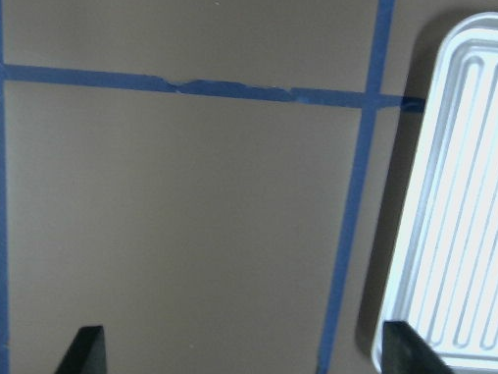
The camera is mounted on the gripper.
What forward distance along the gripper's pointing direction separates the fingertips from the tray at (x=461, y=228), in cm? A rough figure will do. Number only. 15
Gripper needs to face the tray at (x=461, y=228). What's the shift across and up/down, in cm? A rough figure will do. right by 16, up by 0
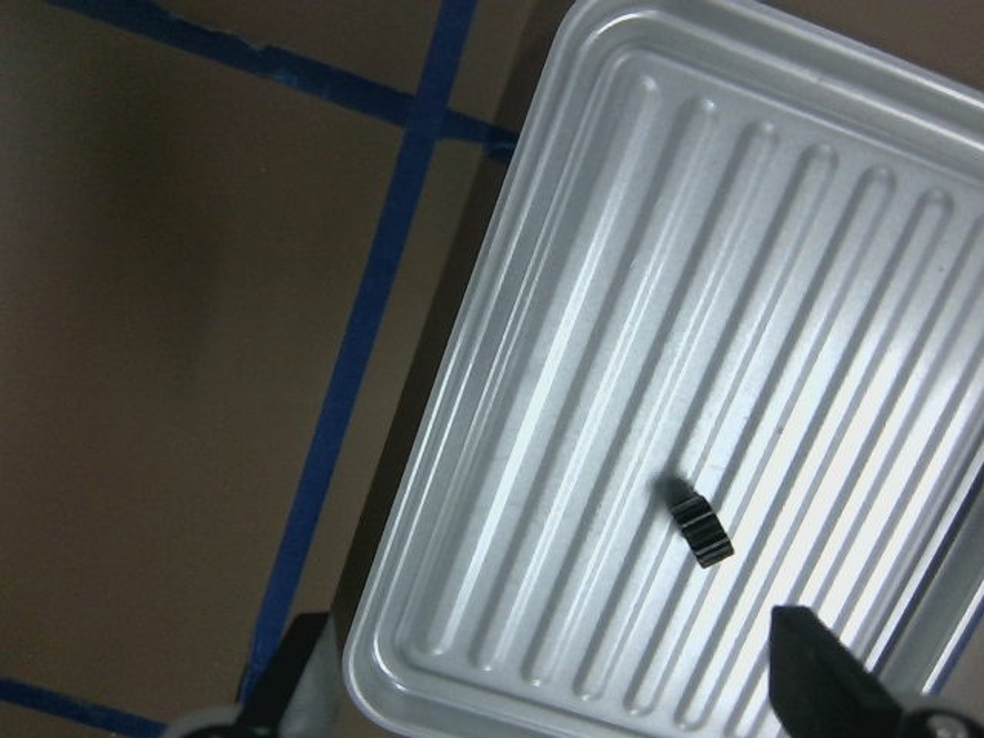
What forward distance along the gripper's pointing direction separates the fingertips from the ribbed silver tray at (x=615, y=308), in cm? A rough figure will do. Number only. 8
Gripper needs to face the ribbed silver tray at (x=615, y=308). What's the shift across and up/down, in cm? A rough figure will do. right by 3, up by 7
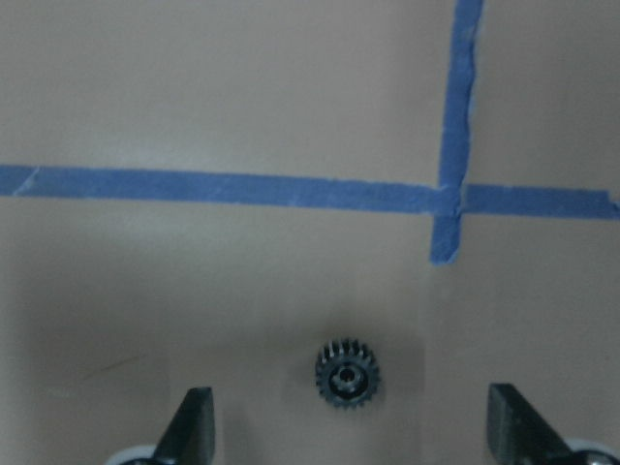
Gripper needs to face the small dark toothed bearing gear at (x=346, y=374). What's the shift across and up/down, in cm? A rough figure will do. left by 0, up by 1
